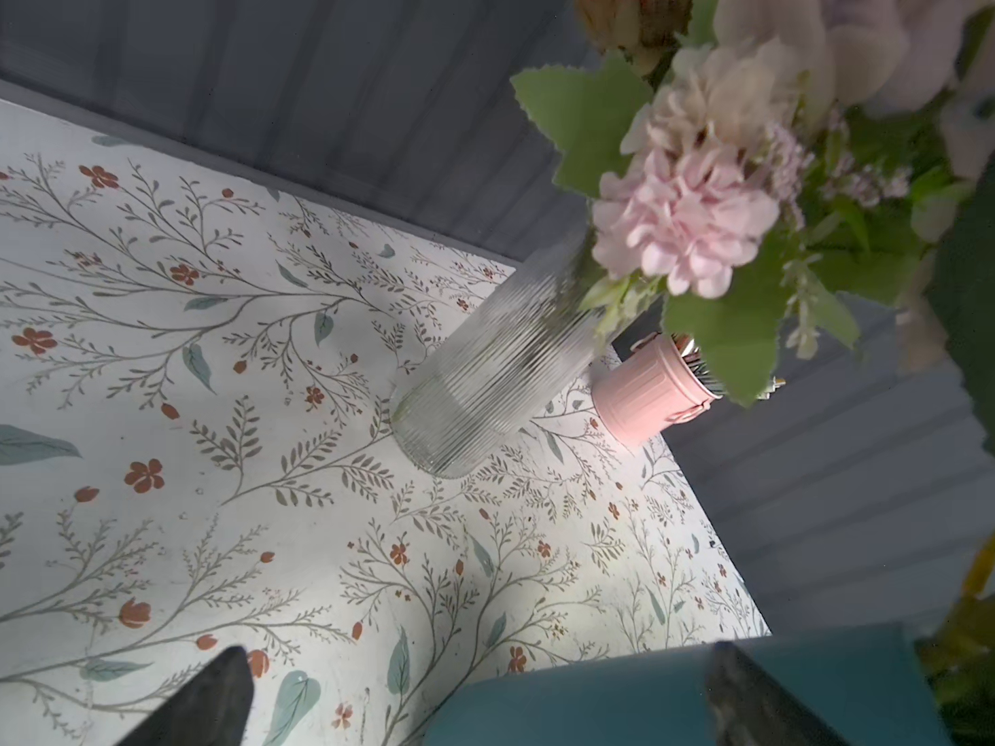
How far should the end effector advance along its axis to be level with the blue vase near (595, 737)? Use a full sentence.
The forward distance from the fingertips along the tool axis to the blue vase near (595, 737) is 37 millimetres.
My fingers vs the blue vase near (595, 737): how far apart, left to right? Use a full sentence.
The horizontal offset in the image from the tool tip to the blue vase near (595, 737) is 44 millimetres to the right.
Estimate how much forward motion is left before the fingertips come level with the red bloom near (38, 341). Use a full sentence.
The remaining forward travel before the fingers are even with the red bloom near (38, 341) is 148 millimetres.
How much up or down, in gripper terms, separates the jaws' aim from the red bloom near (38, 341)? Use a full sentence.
In the wrist view, the vertical jog that puts the tool tip in line with the red bloom near (38, 341) is 15 millimetres up.
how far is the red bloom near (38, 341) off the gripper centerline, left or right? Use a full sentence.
Laterally, the red bloom near (38, 341) lies away from the gripper tips by 212 millimetres to the left.
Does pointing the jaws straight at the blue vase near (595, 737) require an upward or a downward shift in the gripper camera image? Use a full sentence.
For the jaws to point directly at the blue vase near (595, 737), the camera frame direction is down.
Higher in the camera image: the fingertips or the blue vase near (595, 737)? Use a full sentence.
The fingertips are higher in the camera image.
